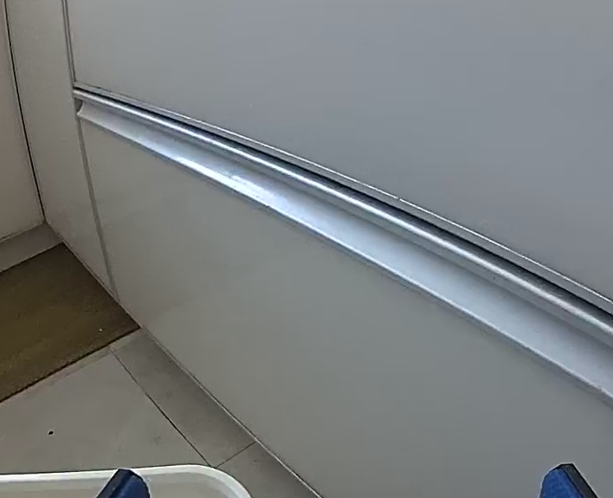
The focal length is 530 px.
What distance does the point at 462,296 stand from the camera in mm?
255

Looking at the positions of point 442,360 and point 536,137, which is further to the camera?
point 442,360

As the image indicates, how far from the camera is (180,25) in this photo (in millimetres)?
373

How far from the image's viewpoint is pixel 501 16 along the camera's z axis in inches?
7.53

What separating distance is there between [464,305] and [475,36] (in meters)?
0.129

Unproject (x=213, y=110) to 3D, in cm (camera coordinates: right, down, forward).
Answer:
(-6.8, -10.2, 37.7)

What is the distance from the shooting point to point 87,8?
1.639ft

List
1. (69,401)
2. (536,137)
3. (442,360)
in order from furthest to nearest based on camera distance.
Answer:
(69,401), (442,360), (536,137)

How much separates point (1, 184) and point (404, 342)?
925mm

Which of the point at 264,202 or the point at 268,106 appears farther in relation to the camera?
the point at 264,202

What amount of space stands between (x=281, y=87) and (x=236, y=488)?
23.9 cm

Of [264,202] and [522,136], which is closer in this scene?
[522,136]

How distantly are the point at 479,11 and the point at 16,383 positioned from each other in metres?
0.810

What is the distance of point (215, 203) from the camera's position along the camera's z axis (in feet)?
1.371

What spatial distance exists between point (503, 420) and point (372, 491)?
0.585ft

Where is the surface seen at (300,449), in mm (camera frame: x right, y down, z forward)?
(-7, 183, 467)

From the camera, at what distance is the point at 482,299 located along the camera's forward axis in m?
0.247

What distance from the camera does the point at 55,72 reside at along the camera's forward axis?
0.642 m

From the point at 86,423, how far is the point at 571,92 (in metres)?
0.705

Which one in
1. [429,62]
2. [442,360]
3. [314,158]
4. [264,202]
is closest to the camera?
[429,62]

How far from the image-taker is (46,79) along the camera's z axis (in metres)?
0.694

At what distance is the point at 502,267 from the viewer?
23.0cm

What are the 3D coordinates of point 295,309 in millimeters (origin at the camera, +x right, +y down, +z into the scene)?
(-8, 43, 382)
